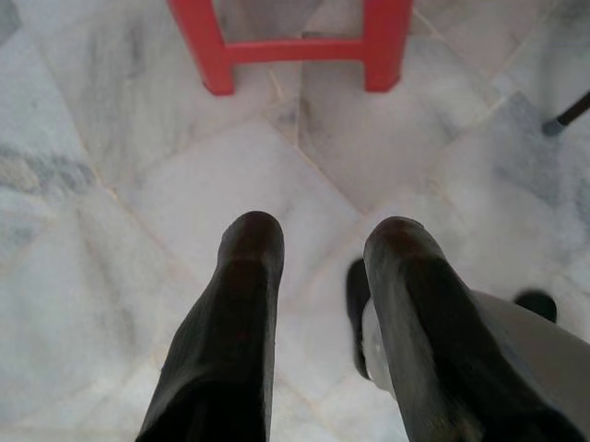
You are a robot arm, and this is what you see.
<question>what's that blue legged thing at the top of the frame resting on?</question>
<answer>The legged thing at the top is red, not blue, and it's resting on the stone-tiled floor.</answer>
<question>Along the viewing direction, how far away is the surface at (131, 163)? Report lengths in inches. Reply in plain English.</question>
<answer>That's 26.3 inches.</answer>
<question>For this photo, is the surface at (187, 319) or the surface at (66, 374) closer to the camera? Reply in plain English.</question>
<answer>Looks like the surface at (187, 319).</answer>
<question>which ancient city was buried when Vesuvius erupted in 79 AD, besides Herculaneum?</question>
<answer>Pompeii was buried by that eruption.</answer>
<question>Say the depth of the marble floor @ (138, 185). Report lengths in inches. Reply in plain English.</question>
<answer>26.2 inches, roughly.</answer>
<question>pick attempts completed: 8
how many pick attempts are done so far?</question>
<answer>8 pick attempts have been completed.</answer>
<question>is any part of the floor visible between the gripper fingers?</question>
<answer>Yes, the floor shows between the two fingers.</answer>
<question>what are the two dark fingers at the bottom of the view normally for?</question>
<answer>They're normally used to grip and hold objects.</answer>
